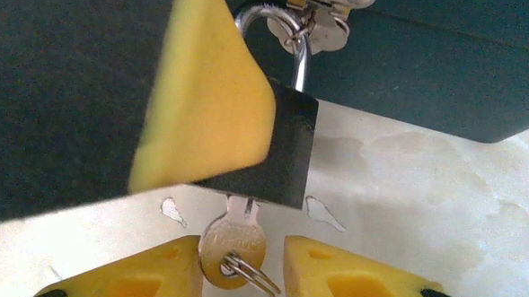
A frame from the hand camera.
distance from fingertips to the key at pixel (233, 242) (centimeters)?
1.1 cm.
